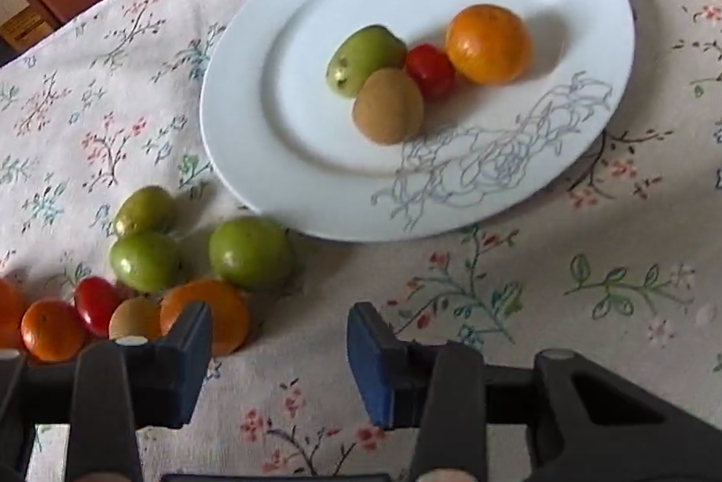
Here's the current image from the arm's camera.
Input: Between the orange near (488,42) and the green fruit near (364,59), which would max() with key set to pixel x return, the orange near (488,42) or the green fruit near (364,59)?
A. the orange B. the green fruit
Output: A. the orange
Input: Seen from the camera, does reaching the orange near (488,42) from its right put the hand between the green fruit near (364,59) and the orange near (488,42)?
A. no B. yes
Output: A. no
